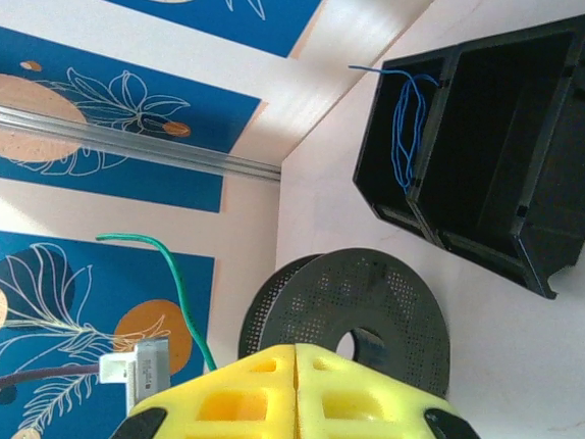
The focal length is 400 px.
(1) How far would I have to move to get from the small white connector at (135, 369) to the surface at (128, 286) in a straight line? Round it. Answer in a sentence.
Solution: The actual distance between the small white connector at (135, 369) and the surface at (128, 286) is close to 24 inches.
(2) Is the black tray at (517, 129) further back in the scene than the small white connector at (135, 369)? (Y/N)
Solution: Y.
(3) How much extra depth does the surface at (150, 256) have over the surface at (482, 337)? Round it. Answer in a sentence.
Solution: Subtracting the depth of the surface at (482, 337) from that of the surface at (150, 256) gives 20 inches.
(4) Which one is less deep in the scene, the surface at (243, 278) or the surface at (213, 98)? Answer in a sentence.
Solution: Of the surface at (213, 98) and the surface at (243, 278), the one nearer the lens is the surface at (213, 98).
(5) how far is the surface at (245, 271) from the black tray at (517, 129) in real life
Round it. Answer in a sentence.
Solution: The direct distance between the black tray at (517, 129) and the surface at (245, 271) works out to 28 inches.
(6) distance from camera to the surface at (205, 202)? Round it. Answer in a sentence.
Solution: The camera is separated from the surface at (205, 202) by 38 inches.
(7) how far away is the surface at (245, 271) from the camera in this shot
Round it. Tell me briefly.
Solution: The surface at (245, 271) sits 37 inches from the camera.
